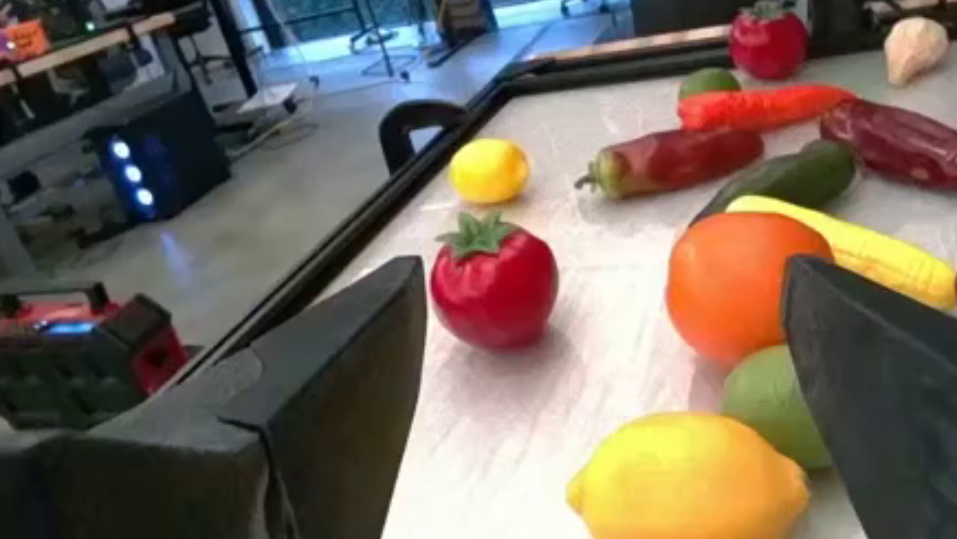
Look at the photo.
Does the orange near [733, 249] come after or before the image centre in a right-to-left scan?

Before.

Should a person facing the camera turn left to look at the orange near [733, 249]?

Yes.

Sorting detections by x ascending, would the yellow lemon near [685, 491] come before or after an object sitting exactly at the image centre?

After.

